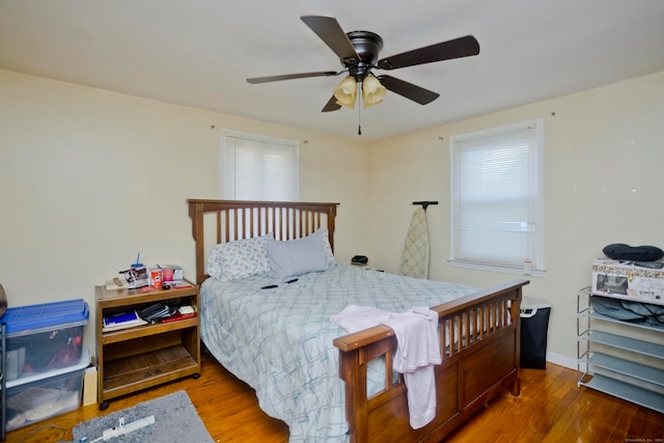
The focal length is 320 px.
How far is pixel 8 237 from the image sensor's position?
7.59 ft

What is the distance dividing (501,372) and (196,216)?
2.81 metres

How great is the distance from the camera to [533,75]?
7.79 feet

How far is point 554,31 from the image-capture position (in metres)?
1.81

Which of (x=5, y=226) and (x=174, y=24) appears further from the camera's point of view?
(x=5, y=226)

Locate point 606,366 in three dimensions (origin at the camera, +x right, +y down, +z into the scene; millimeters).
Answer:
(2057, 1089, 2424)

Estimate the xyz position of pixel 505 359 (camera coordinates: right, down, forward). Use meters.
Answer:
(1.22, 0.97, 2.28)

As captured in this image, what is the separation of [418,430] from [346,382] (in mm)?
631

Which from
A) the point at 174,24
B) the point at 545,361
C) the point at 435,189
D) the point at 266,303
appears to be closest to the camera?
the point at 174,24

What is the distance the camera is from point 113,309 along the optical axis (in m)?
2.66

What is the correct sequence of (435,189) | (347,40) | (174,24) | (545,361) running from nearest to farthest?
1. (347,40)
2. (174,24)
3. (545,361)
4. (435,189)

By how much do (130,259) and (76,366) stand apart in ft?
2.87

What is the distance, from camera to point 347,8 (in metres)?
1.61

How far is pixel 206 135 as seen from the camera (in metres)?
3.19

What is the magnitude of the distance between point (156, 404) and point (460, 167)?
3.49 metres

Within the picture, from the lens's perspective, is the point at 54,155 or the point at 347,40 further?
the point at 54,155

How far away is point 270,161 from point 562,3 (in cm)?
275

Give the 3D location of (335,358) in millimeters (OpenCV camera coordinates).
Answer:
(16, 620, 1464)

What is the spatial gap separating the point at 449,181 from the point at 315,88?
6.21ft

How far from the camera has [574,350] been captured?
2793mm

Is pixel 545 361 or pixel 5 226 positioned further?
pixel 545 361

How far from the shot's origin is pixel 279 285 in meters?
2.65

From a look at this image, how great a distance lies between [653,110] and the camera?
7.89 feet
